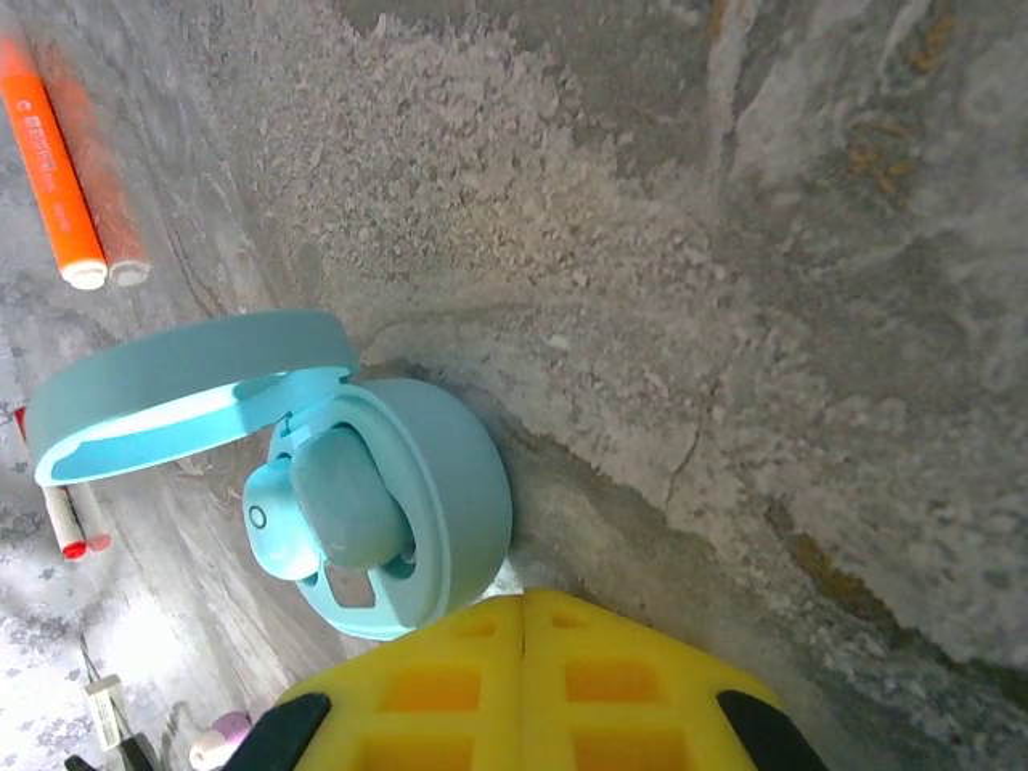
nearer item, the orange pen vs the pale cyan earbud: the pale cyan earbud
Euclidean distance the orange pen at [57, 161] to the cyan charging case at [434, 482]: 27 cm
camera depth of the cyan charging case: 8 cm
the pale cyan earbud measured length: 2 cm
